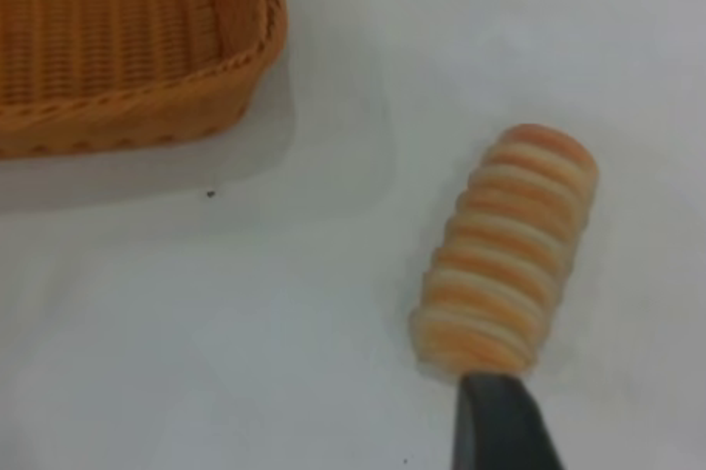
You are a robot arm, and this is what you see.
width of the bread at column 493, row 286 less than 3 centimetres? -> no
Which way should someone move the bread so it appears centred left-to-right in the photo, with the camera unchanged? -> left
